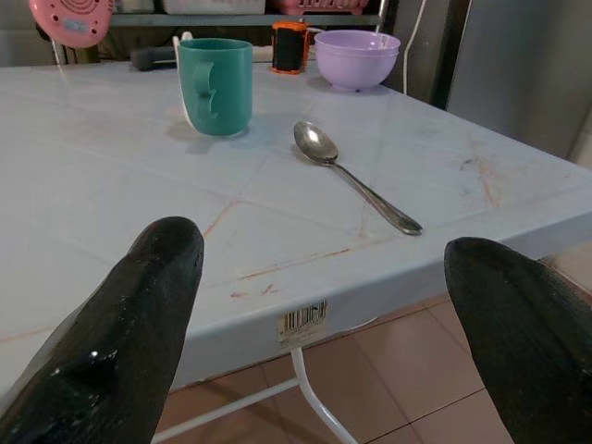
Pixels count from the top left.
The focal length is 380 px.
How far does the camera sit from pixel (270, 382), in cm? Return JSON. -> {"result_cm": 93.9}
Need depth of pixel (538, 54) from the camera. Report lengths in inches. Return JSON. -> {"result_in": 35.3}
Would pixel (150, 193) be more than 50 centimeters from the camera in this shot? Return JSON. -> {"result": false}
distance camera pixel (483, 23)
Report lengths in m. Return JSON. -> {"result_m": 0.806}
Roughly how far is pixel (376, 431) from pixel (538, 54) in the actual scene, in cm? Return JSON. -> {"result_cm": 97.6}
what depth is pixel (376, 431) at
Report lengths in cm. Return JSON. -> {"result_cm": 86.0}
